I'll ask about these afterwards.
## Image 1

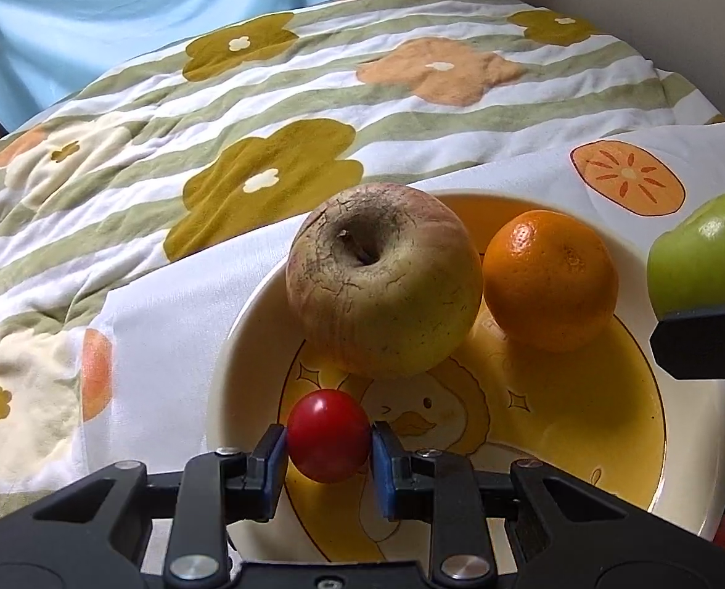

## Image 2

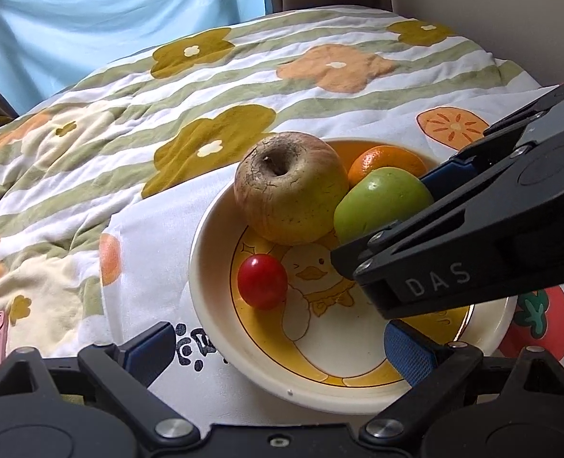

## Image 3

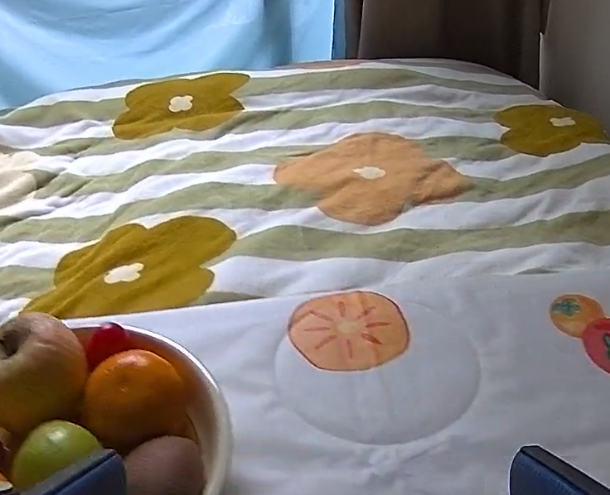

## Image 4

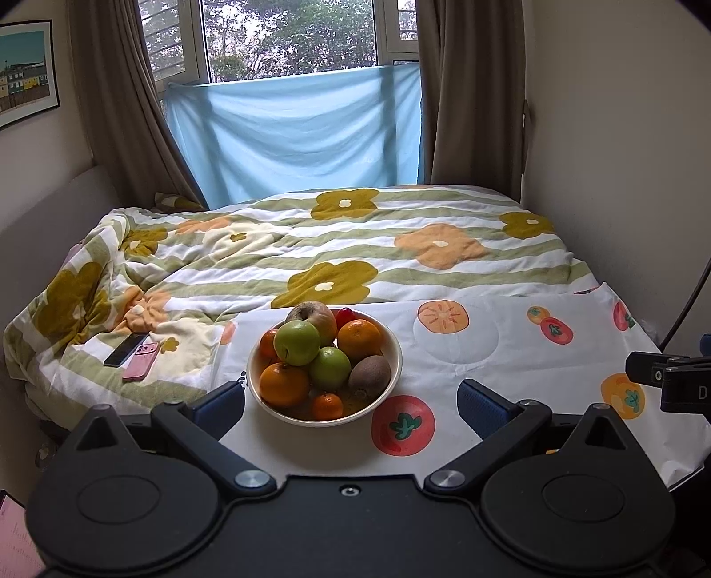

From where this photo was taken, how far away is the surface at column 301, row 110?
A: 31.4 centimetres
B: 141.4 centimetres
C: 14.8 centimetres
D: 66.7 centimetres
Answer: B: 141.4 centimetres
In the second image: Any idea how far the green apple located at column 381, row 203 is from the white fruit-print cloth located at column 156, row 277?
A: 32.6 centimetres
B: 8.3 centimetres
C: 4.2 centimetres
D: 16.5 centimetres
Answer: D: 16.5 centimetres
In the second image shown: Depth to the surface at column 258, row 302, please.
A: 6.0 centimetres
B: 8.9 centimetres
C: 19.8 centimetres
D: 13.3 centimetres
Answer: C: 19.8 centimetres
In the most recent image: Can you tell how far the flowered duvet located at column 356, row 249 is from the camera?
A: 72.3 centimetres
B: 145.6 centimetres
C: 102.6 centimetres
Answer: C: 102.6 centimetres
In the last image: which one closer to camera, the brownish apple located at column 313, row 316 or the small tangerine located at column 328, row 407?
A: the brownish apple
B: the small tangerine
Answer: B: the small tangerine
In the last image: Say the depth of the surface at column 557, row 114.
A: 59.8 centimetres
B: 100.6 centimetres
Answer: B: 100.6 centimetres
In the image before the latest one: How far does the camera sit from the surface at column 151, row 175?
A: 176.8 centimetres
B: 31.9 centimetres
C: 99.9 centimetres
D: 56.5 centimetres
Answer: C: 99.9 centimetres
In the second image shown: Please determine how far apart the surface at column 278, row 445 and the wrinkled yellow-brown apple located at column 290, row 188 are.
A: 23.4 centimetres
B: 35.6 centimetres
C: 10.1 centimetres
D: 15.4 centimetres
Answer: D: 15.4 centimetres
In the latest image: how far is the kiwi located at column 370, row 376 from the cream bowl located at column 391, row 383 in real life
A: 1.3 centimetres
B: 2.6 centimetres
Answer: B: 2.6 centimetres
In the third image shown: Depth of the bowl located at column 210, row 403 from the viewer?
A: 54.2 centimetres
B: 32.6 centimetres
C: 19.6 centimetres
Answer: B: 32.6 centimetres
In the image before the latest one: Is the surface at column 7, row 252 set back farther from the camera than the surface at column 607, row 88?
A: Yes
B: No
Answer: B: No
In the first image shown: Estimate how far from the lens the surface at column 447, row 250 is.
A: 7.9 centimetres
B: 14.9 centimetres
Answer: B: 14.9 centimetres
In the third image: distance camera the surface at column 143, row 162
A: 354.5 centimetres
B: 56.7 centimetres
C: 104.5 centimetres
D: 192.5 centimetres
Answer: C: 104.5 centimetres
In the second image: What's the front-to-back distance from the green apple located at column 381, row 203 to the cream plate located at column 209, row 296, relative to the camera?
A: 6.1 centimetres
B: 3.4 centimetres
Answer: B: 3.4 centimetres
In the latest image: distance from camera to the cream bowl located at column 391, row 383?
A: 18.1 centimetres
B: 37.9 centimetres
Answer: B: 37.9 centimetres
